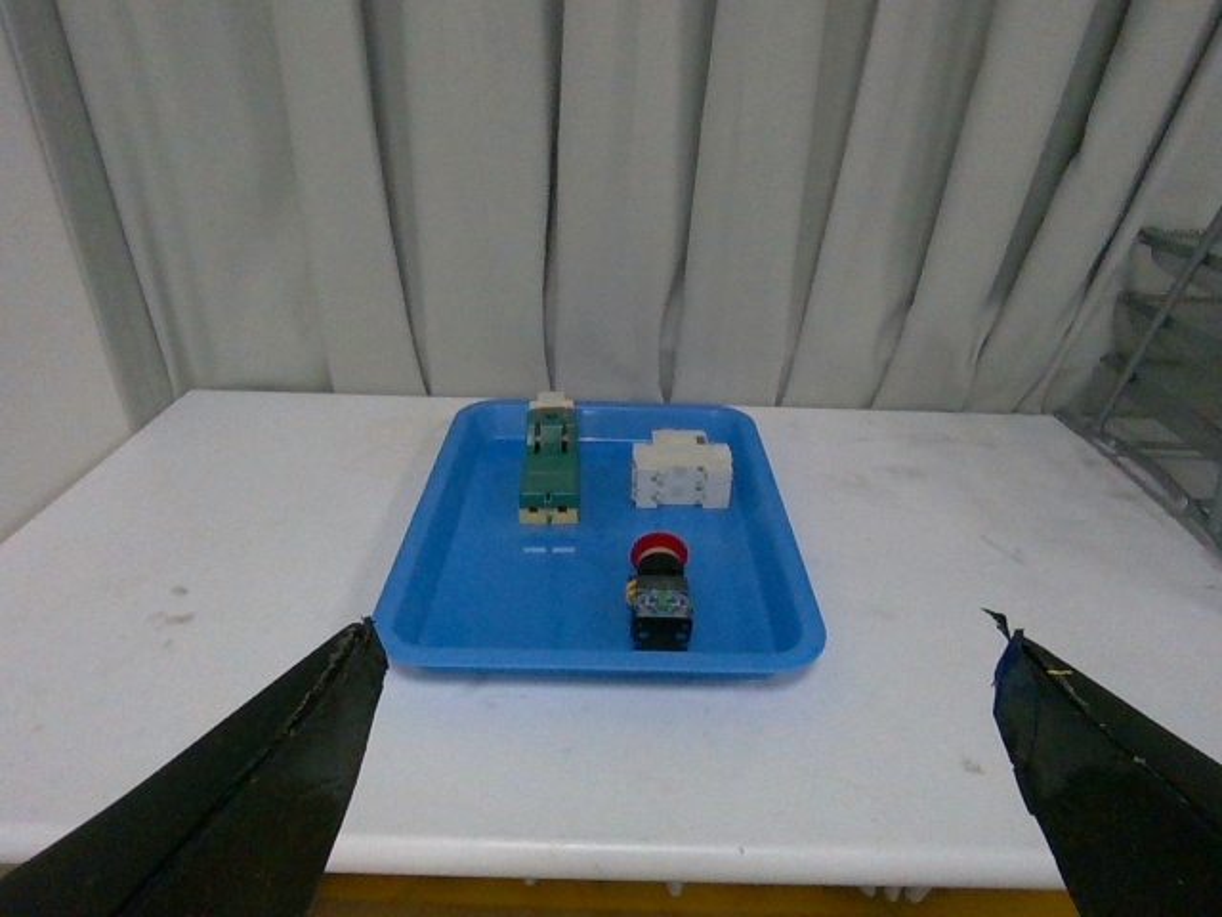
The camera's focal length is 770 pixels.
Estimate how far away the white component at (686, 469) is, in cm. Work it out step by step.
Actual span ≈ 7.6 cm
Opposite edges: (632, 469), (732, 469)
Span in the image = 732 - 632 = 100 px
Depth = focal length * actual span / span in the image = 770 * 7.6 / 100 = 58.5 cm
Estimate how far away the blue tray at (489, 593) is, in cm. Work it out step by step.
Actual span ≈ 25.8 cm
Opposite edges: (407, 534), (794, 542)
Span in the image = sqrt((794 - 407)^2 + (542 - 534)^2) = 387 px
Depth = focal length * actual span / span in the image = 770 * 25.8 / 387 = 51.3 cm
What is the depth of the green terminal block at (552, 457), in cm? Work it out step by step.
Actual span ≈ 4.0 cm
Opposite edges: (526, 457), (577, 457)
Span in the image = 577 - 526 = 51 px
Depth = focal length * actual span / span in the image = 770 * 4.0 / 51 = 60.4 cm
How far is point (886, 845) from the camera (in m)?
0.36
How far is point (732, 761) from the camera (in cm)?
39.6
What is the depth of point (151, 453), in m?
0.66
